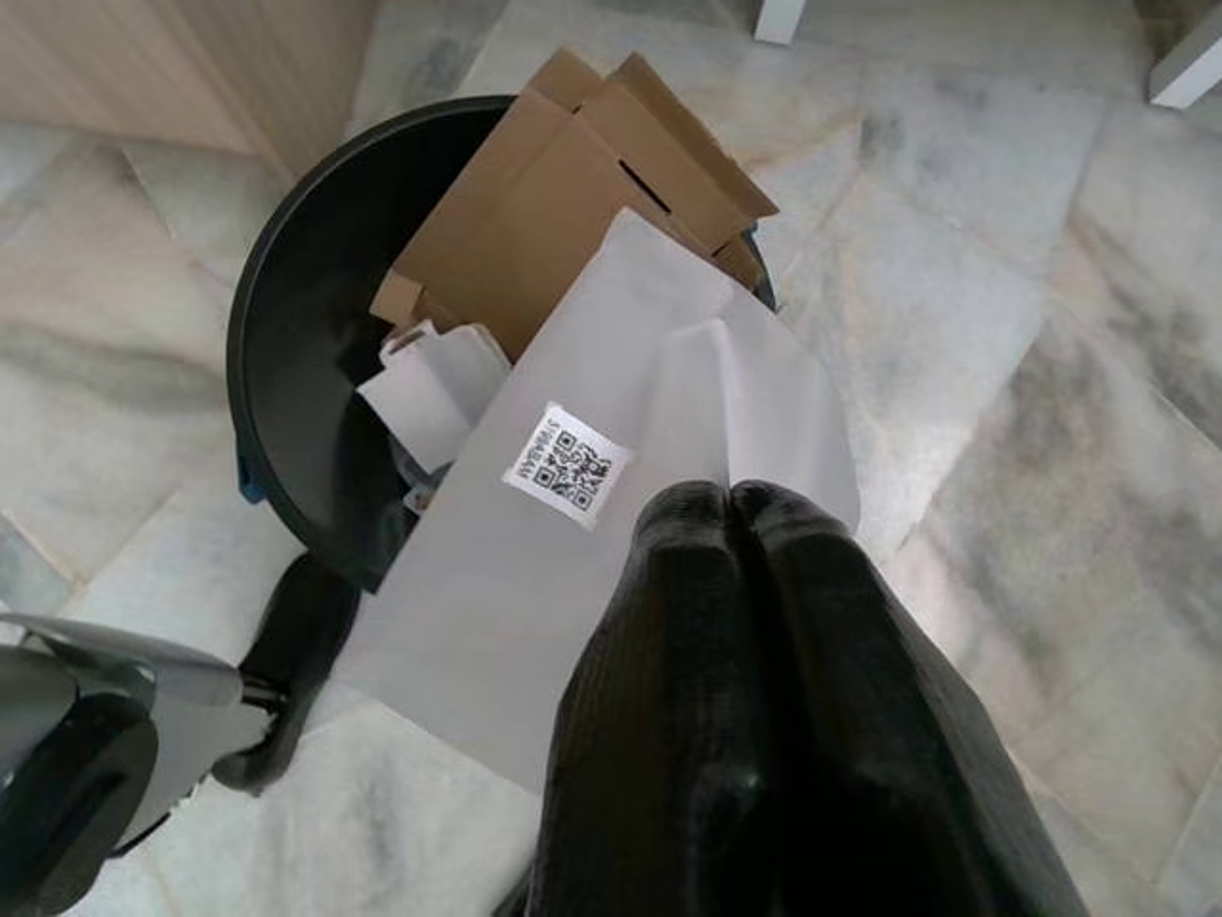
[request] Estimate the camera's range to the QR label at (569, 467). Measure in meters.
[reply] 0.134 m from the camera.
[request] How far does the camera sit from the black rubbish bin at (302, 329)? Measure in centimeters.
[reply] Maybe 45.0 cm.
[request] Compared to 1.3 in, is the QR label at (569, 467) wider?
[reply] no
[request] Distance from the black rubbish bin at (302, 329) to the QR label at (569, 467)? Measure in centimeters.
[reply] It's about 36.7 cm.
